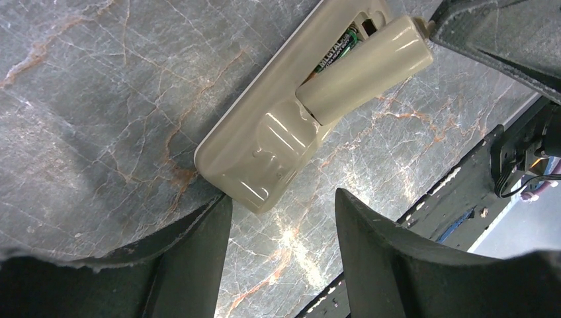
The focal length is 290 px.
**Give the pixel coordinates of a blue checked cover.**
I don't see the blue checked cover anywhere in the frame.

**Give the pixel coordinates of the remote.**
(258, 152)

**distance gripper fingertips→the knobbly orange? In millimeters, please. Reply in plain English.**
The camera can't see the knobbly orange from here.

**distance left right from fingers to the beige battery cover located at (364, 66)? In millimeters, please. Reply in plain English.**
Best guess: 35 millimetres to the right.

